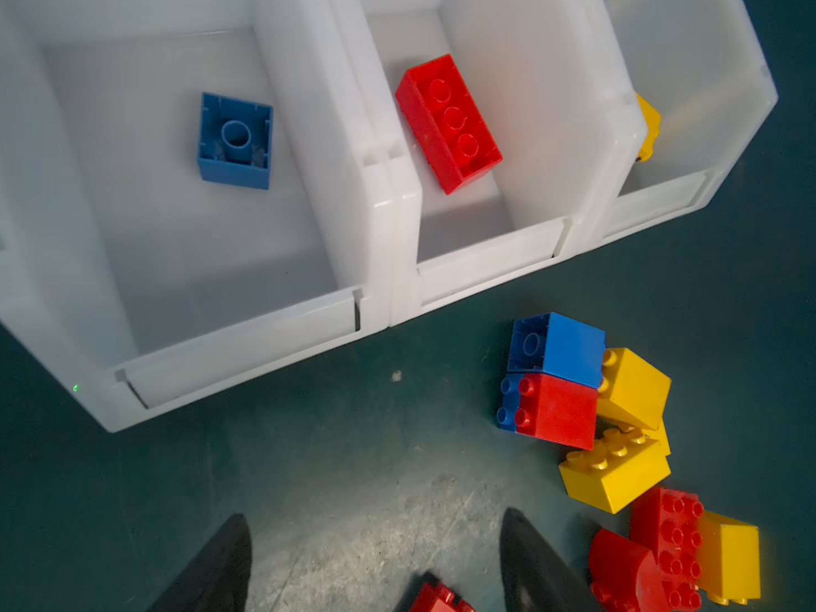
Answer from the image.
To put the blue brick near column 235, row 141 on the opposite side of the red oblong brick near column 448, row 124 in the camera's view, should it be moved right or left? right
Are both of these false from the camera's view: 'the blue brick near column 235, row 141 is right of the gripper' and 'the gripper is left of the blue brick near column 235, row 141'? yes
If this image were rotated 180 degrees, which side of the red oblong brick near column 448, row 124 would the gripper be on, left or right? right
